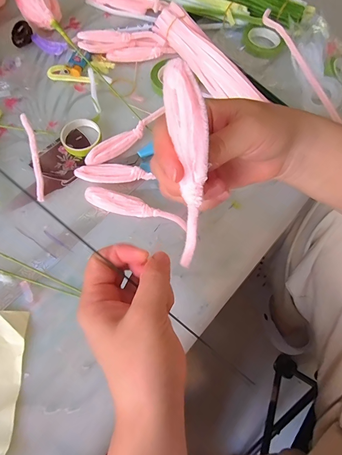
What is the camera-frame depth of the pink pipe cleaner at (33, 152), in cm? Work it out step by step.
Opposite edges: (24, 113), (43, 201)
True size across the line of sight ≈ 10.5 cm
Size in pixels = √((43 - 24)² + (201 - 113)²) = 90 px
Focal length ≈ 280 px
Distance = focal length × true size / size in pixels = 280 × 10.5 / 90 = 32.7 cm
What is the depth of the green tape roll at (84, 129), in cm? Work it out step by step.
Opposite edges: (59, 137), (101, 137)
True size across the line of sight ≈ 5.3 cm
Size in pixels = 101 - 59 = 42 px
Distance = focal length × true size / size in pixels = 280 × 5.3 / 42 = 35.3 cm
